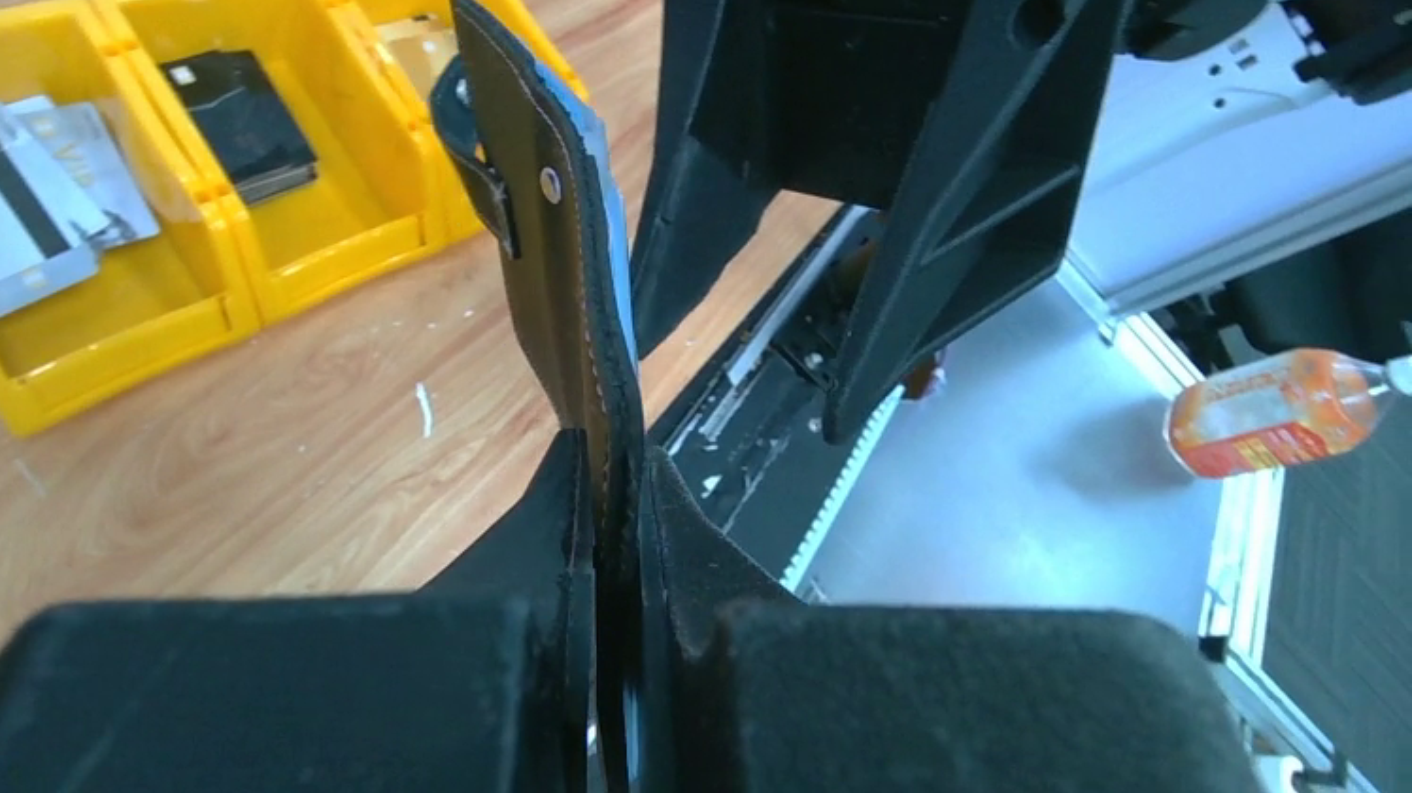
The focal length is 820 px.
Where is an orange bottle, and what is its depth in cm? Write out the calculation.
Position in the image: (1292, 408)
Endpoints: (1278, 356), (1304, 462)
Size in the image = √((1304 - 1278)² + (462 - 356)²) = 109 px
Physical size ≈ 10.0 cm
Depth = focal length × physical size / size in the image = 820 × 10.0 / 109 = 75.2 cm
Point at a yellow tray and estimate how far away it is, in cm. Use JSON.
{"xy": [242, 263], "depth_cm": 40.7}
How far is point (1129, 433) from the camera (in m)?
0.817
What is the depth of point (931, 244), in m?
0.152
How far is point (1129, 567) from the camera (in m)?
0.743
